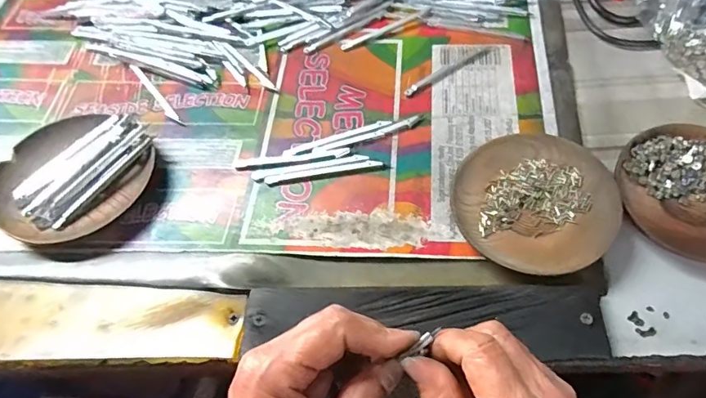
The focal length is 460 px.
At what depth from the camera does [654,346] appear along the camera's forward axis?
0.266 metres

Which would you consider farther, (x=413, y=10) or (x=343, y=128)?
(x=413, y=10)

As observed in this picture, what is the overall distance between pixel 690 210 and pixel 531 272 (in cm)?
13.4

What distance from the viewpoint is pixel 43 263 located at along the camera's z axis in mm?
351

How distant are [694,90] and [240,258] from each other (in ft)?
1.278

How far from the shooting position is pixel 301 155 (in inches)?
14.97

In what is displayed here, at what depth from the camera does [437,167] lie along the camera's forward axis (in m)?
0.361

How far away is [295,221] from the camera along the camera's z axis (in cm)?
34.5

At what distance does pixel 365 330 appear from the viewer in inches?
8.47

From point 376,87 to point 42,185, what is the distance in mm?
266

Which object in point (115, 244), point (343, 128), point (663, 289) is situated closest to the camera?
point (663, 289)

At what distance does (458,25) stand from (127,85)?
0.302 metres

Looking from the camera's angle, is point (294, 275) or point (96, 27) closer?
point (294, 275)

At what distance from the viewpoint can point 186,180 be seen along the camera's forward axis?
38.0 cm

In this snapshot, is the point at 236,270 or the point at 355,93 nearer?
the point at 236,270

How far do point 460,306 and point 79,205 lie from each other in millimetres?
284

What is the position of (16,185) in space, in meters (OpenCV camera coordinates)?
(-0.244, -0.008, 0.379)

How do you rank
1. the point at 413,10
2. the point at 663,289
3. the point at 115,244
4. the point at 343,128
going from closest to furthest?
the point at 663,289
the point at 115,244
the point at 343,128
the point at 413,10

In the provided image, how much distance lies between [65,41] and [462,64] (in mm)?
369

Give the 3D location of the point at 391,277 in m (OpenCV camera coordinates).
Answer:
(0.028, 0.054, 0.311)

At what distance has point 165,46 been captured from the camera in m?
0.456

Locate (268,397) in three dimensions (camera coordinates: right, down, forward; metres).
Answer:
(-0.035, 0.086, 0.198)

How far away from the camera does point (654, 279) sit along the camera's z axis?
28.9cm
